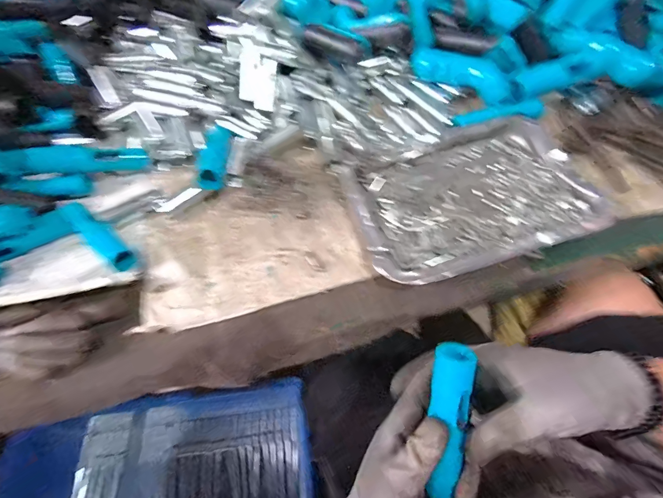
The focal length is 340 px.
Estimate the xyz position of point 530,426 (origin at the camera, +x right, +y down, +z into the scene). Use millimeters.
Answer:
(140, 125, 243)

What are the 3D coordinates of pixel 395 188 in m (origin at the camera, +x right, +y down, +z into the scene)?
(0.077, -0.072, 0.412)

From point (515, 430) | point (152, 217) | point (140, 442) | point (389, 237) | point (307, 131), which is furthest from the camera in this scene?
point (140, 442)

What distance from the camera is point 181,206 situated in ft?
1.405

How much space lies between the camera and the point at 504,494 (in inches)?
12.71

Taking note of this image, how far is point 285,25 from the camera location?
512 mm

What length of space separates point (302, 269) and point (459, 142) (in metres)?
0.262

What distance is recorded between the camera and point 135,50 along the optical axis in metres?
0.540

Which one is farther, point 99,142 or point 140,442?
point 140,442

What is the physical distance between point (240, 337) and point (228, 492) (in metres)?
0.349

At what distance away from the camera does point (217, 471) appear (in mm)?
541

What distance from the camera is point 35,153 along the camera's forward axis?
43.9 cm

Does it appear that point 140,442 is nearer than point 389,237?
No

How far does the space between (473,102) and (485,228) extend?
212 mm

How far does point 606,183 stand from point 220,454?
0.660 meters

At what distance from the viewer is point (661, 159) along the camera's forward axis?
0.407m

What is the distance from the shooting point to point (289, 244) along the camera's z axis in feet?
1.285

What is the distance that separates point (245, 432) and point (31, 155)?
499 mm

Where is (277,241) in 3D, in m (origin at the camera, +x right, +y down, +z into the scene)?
(-0.062, -0.008, 0.395)

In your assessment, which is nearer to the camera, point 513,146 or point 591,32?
point 513,146

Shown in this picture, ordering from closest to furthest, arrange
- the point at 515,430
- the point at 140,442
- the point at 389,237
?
the point at 515,430 < the point at 389,237 < the point at 140,442

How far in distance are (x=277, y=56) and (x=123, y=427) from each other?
0.637m

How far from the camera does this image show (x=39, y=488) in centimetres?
48.7
